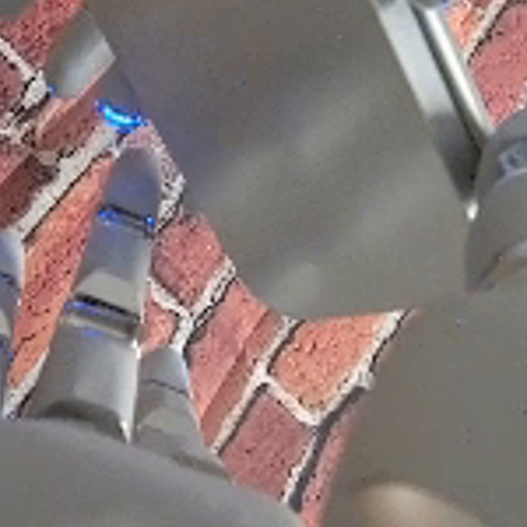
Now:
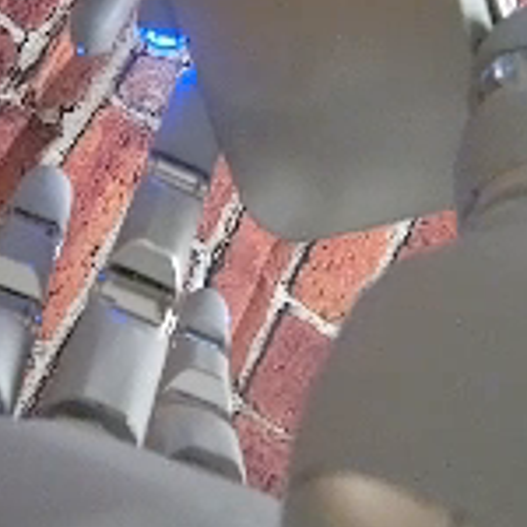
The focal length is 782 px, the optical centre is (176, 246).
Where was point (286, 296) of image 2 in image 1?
[265, 375]
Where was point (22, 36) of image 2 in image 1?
[30, 75]
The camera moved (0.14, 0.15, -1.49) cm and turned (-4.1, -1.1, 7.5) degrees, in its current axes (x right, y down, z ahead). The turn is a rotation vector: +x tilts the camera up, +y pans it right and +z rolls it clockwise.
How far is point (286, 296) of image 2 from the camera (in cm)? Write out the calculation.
In image 1: (265, 375)
Lens distortion: small, but non-square pixels can throw off triangulation
Depth by eye ≈ 62.5 cm
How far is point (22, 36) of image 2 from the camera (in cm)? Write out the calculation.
In image 1: (30, 75)
Lens distortion: small, but non-square pixels can throw off triangulation
Depth by eye ≈ 61.2 cm
